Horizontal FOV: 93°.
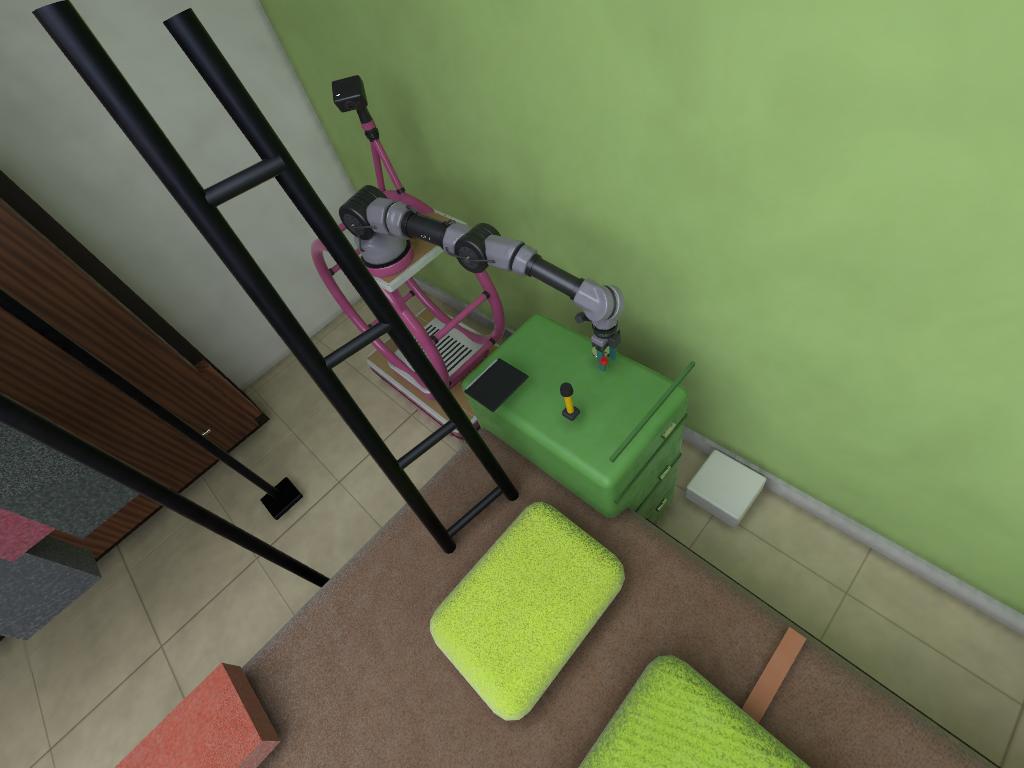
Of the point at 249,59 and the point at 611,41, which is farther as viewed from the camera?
the point at 249,59

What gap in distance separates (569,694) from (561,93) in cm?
158.5

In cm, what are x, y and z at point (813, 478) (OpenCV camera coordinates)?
(107.9, 33.8, 173.4)

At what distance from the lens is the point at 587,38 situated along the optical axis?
1181mm

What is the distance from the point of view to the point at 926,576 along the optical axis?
1.642 meters

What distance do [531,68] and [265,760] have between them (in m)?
1.986

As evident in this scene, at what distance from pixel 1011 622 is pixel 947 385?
97.8cm

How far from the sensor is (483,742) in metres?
1.180

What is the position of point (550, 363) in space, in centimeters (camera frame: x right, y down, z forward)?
(12.3, -6.5, 154.7)

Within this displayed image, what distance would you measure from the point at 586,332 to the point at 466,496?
0.937 meters

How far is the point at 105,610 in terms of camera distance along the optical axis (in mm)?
2226

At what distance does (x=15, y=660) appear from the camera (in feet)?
7.114

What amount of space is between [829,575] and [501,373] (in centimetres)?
138.1

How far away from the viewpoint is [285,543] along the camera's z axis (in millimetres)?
2242

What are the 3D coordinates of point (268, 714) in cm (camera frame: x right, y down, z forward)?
(-66.1, 89.7, 131.6)

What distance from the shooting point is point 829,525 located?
1817 millimetres

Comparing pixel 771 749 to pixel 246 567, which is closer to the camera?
pixel 771 749

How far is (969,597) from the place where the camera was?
1567 millimetres

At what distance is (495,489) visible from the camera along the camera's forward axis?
150.8cm

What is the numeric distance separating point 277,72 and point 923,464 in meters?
2.990

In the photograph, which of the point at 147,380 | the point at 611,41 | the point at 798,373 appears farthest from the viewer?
the point at 147,380

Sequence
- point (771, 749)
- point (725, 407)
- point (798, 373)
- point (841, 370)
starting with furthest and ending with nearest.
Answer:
1. point (725, 407)
2. point (798, 373)
3. point (841, 370)
4. point (771, 749)

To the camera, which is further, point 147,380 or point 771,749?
point 147,380
